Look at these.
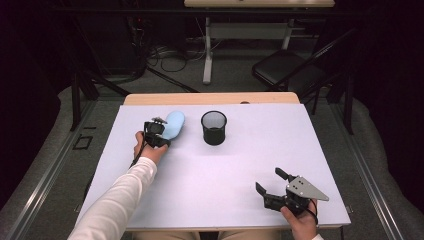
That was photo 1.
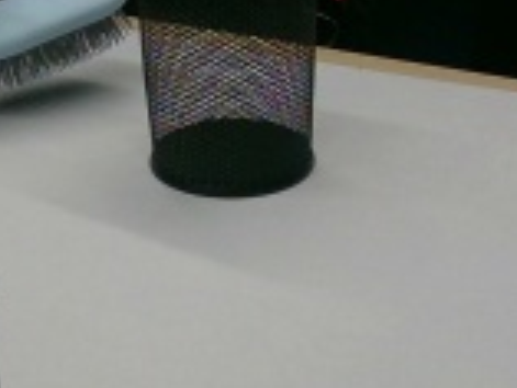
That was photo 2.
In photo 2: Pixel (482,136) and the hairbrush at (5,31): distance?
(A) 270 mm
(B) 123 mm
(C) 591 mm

(A)

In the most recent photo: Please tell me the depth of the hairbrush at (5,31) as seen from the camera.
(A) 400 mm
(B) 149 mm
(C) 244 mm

(A)

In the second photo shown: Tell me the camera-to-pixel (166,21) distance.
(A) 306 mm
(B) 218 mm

(A)

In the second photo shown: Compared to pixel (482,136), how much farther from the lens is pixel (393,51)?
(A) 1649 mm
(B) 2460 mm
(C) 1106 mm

(A)

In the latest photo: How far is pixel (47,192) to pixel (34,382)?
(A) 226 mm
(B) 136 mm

(B)

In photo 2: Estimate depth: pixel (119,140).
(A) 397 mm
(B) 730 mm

(A)

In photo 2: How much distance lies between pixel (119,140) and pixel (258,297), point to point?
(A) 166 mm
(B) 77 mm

(A)

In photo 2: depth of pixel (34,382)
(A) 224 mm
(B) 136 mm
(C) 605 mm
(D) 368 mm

(A)

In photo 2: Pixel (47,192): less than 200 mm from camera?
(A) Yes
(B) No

(B)

